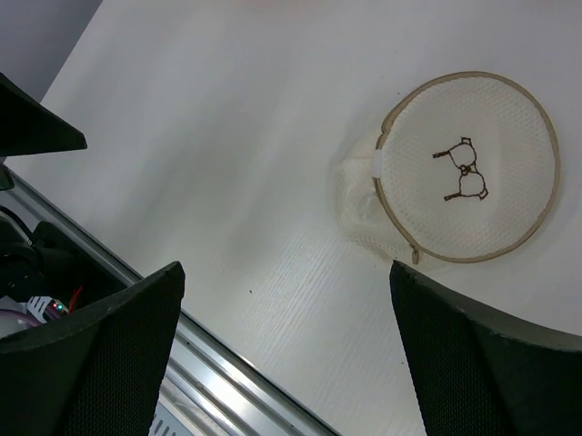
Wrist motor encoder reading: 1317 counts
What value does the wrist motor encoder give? The wrist motor encoder reads 1317 counts.
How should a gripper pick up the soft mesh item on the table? Pinch the fabric gently, avoid snagging
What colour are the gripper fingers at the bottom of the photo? Black
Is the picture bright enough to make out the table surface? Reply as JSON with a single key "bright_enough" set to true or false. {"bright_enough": true}
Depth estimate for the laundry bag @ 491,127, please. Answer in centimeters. ~30.4 cm
